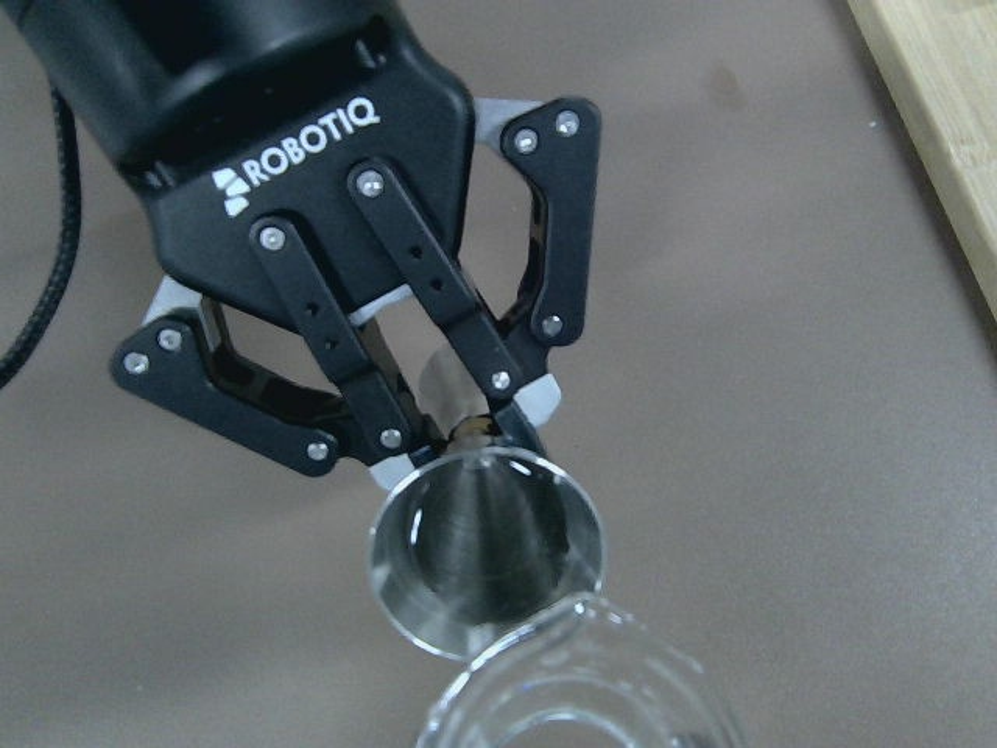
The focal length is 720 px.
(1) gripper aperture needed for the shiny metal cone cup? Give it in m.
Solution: About 0.047 m across.
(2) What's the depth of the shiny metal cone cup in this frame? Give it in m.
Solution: I'd estimate 0.156 m.
